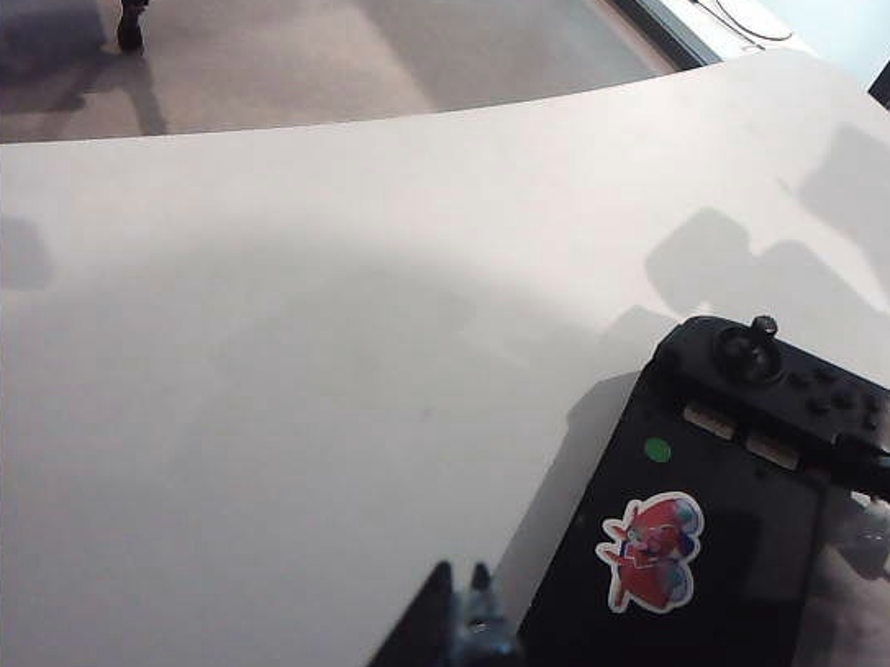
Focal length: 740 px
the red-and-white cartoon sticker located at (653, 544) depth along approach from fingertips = 11.7cm.
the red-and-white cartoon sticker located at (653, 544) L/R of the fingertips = Right.
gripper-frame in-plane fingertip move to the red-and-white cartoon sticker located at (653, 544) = Right by 5.0cm and down by 11.9cm.
